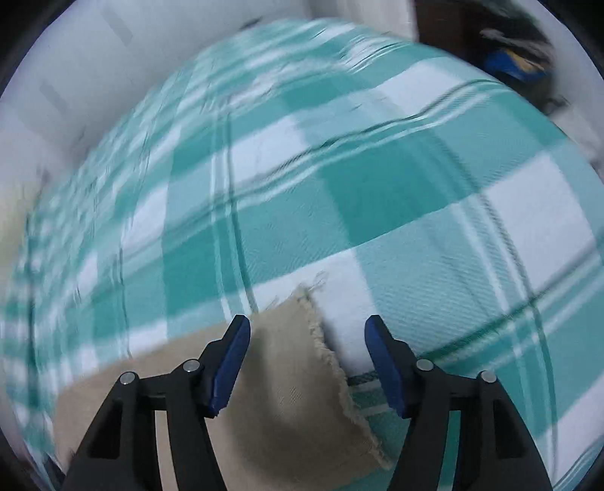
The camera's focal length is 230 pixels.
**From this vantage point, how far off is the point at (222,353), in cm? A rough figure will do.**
The depth is 8cm.

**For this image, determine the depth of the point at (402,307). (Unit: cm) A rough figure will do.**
The camera is 11cm from the point at (402,307).

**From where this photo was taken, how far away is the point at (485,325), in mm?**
About 92mm from the camera.

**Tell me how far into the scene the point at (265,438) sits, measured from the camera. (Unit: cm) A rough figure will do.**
Somewhere near 11cm.

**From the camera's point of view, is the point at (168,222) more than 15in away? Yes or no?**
no

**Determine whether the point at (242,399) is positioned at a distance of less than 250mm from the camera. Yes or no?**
yes

